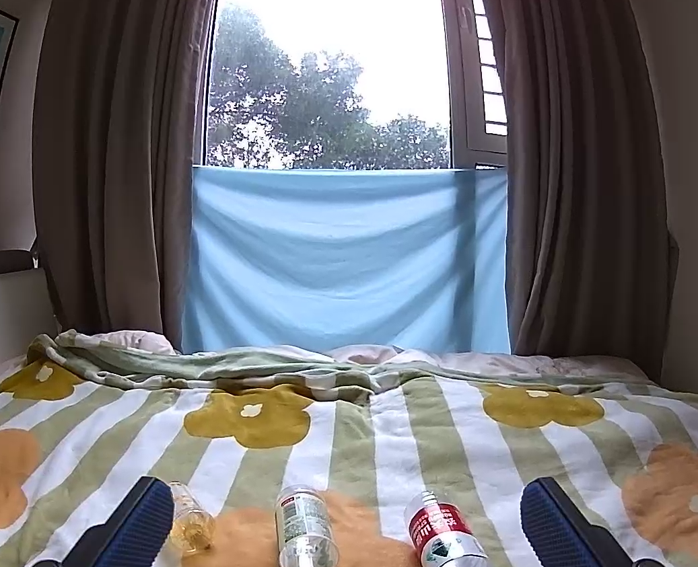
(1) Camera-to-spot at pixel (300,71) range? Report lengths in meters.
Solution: 1.32 m
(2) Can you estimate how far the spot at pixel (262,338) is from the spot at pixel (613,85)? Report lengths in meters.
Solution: 1.49 m
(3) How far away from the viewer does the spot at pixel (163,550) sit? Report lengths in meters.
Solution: 0.36 m
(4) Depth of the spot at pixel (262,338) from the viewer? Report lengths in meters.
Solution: 1.36 m
